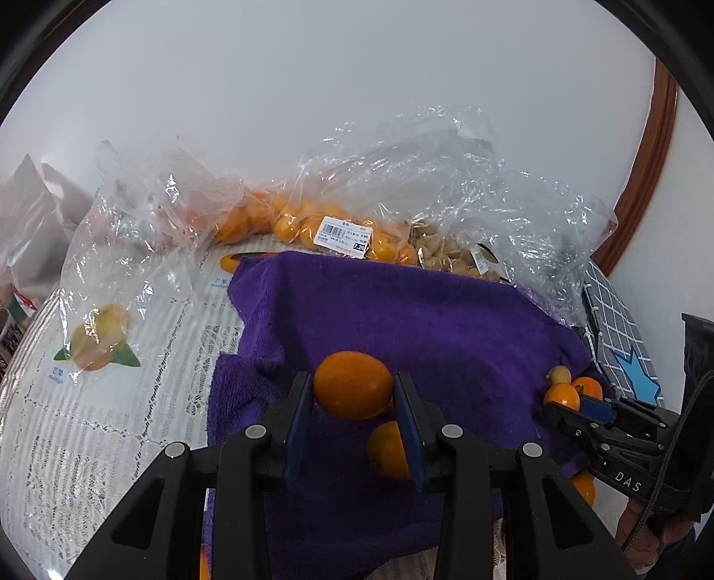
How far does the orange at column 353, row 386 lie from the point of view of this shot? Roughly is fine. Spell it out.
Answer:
Eleven centimetres.
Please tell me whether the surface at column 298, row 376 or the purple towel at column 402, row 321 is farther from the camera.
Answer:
The purple towel at column 402, row 321.
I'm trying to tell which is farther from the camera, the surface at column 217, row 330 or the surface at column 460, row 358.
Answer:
The surface at column 460, row 358.
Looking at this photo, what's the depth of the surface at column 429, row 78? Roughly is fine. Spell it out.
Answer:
Twenty-five centimetres.
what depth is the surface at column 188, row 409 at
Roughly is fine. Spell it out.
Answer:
Thirteen centimetres.
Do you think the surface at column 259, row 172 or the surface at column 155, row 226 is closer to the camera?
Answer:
The surface at column 155, row 226.
